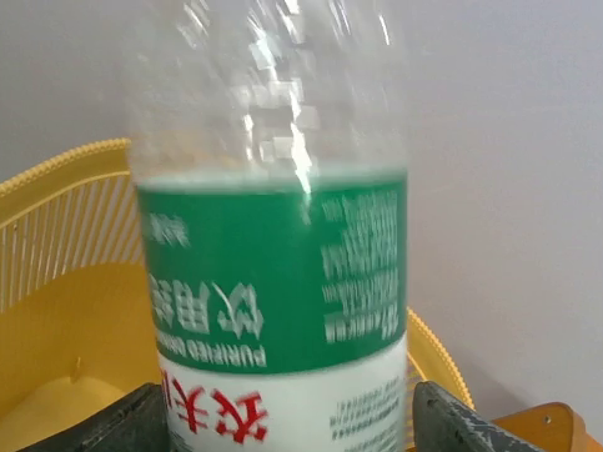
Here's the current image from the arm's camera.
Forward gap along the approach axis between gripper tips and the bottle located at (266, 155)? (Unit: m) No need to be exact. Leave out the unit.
0.01

